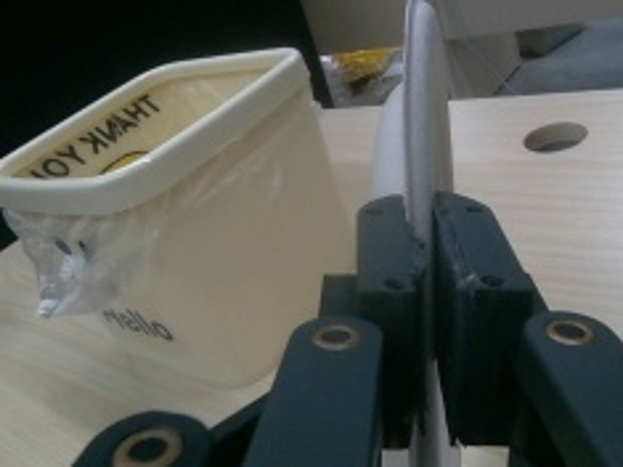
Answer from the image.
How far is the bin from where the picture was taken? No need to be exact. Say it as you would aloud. Two hundred seventy-four millimetres
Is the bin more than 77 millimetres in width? Yep
